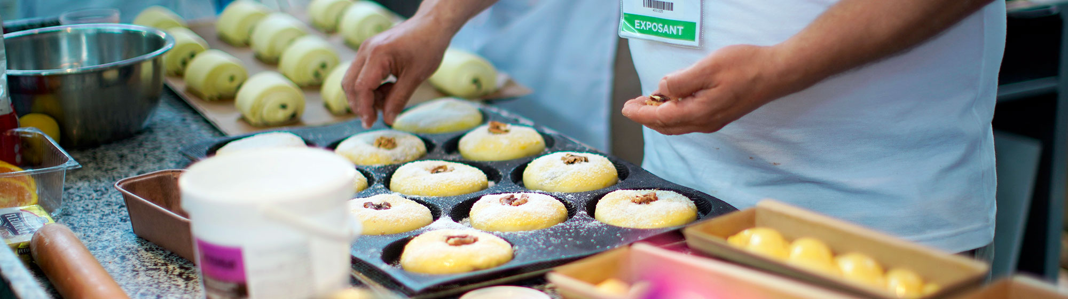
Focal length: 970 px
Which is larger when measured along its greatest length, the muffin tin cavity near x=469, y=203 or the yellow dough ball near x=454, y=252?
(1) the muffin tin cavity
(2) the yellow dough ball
(1) the muffin tin cavity
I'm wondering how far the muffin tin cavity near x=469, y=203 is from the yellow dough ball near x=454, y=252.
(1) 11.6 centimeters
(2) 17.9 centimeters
(2) 17.9 centimeters
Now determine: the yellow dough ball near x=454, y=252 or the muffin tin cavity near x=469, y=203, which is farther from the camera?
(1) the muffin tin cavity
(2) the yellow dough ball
(1) the muffin tin cavity
